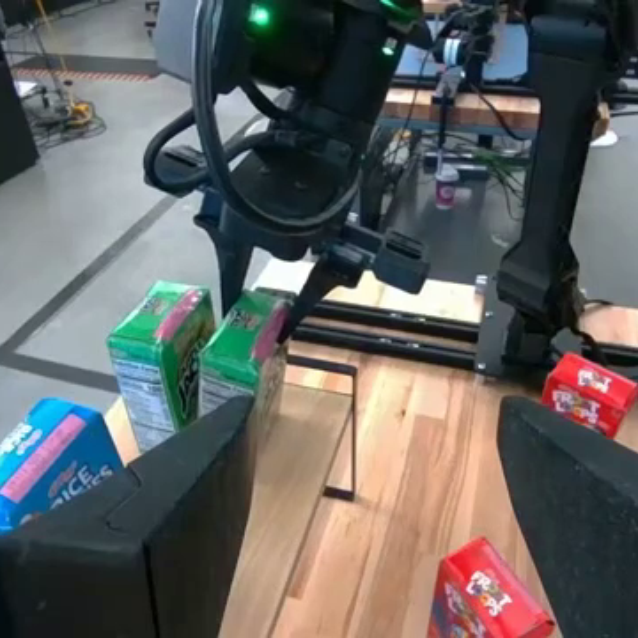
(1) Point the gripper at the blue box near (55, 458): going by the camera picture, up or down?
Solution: down
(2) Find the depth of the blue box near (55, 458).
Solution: around 29.5 centimeters
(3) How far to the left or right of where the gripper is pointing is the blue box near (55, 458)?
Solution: 15.4 centimeters left
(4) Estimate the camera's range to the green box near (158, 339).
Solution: around 36.8 centimeters
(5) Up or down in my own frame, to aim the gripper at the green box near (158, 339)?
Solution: down
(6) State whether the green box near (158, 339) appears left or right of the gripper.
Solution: left
